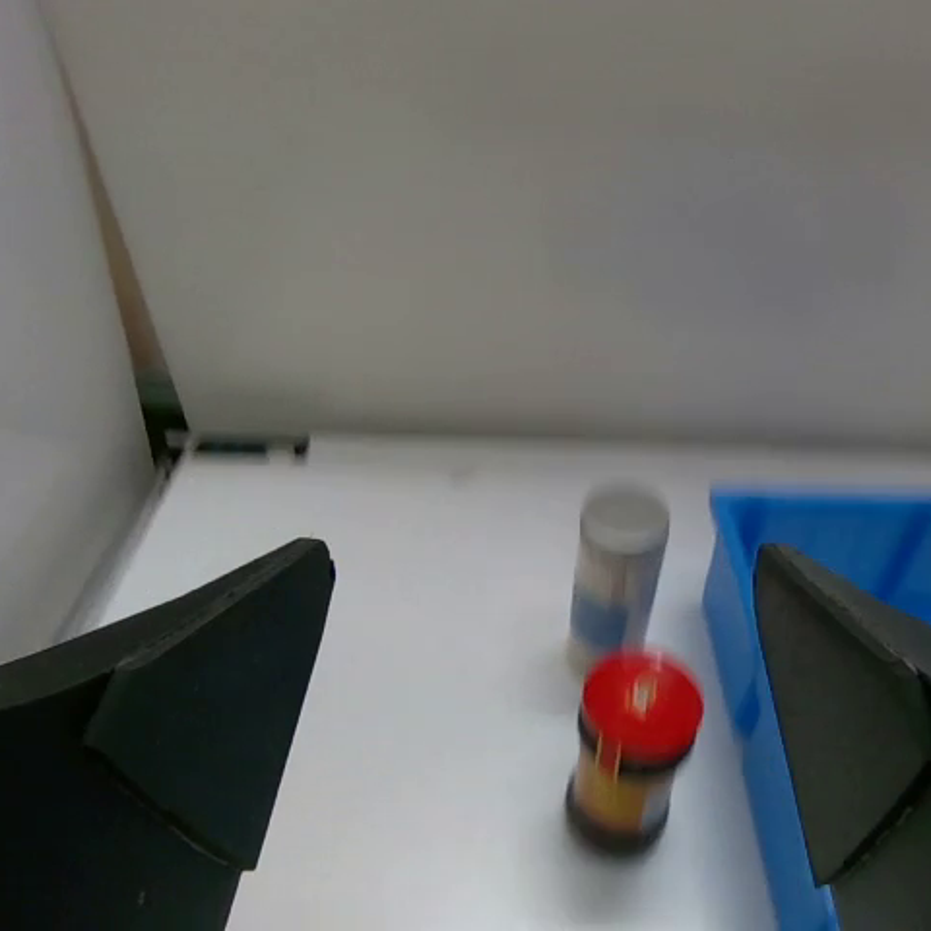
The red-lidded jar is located 28.2 cm from the end effector's fingertips.
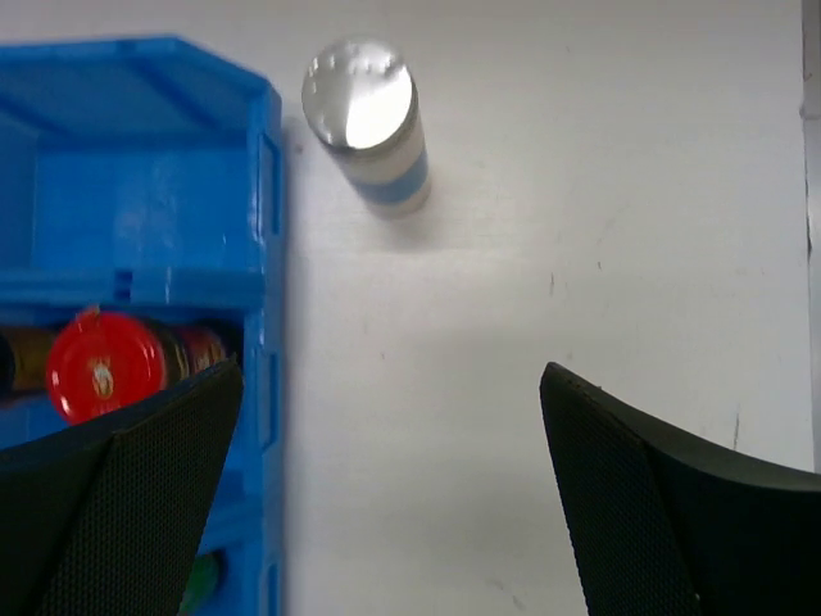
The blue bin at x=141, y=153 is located 37.8 cm from the end effector's fingertips.
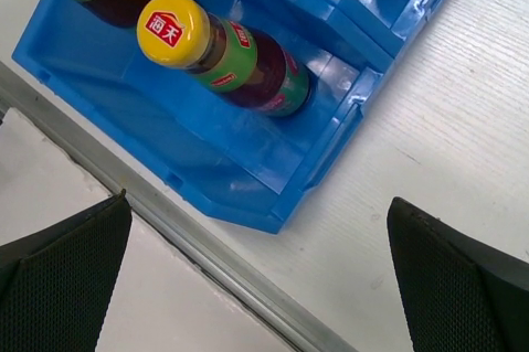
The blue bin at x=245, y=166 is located 23.9 cm from the end effector's fingertips.
